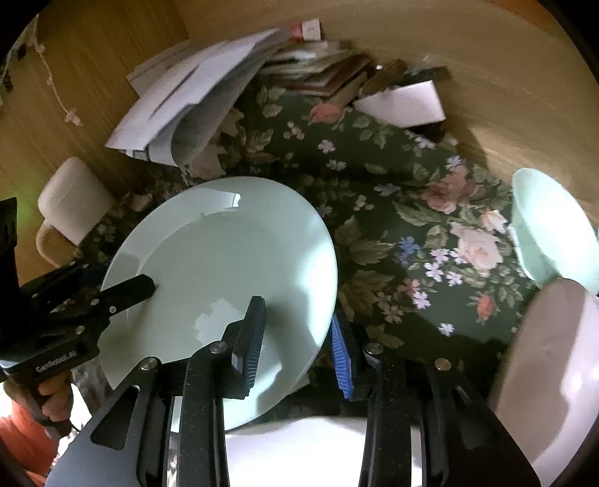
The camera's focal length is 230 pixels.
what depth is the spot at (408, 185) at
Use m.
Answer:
The camera is 0.176 m from the spot at (408, 185).
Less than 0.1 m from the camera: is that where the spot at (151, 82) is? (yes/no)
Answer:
No
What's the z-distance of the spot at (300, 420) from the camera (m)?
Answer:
Roughly 0.093 m from the viewpoint.
